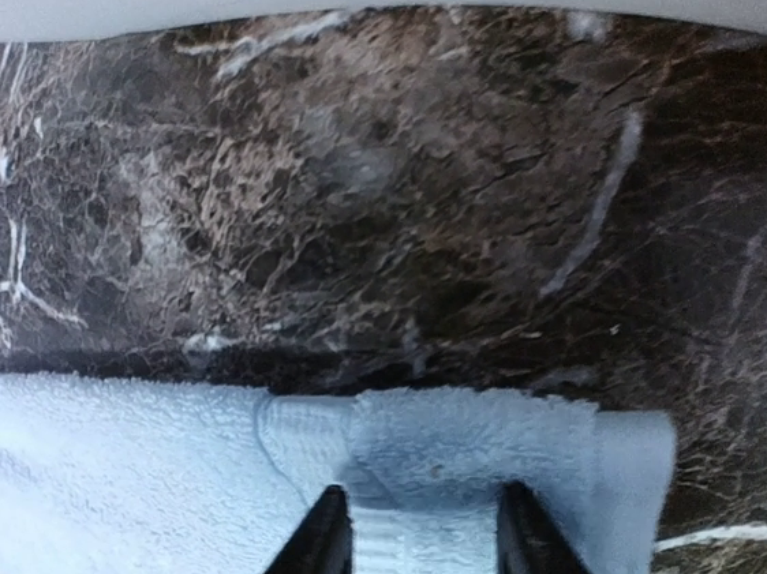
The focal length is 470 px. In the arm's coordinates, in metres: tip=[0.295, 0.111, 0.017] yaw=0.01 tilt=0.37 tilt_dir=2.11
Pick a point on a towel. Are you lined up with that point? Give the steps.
Towel: at (143, 487)
Where the gripper would land: (425, 506)
Gap right in the image ≈ -0.086 m
Gap up in the image ≈ -0.015 m (measured in the arm's xy plane; from this camera angle, the point appears above the landing spot)
Image right, in the arm's axes = (cos(yaw), sin(yaw)) = (cos(0.01), sin(0.01)) = (1.000, 0.010)
Image up, in the arm's axes = (-sin(yaw), cos(yaw)) = (-0.010, 1.000)
Move = gap right · image right + gap up · image up = -0.086 · (1.000, 0.010) + (-0.015) · (-0.010, 1.000) = (-0.086, -0.016) m
Goal = tip + move = (0.295, 0.111) + (-0.086, -0.016) = (0.209, 0.095) m
Length of the move = √((-0.086)² + (-0.016)²) = 0.087 m
Lined up (within 0.02 m)? 0.087 ≥ 0.02, so no
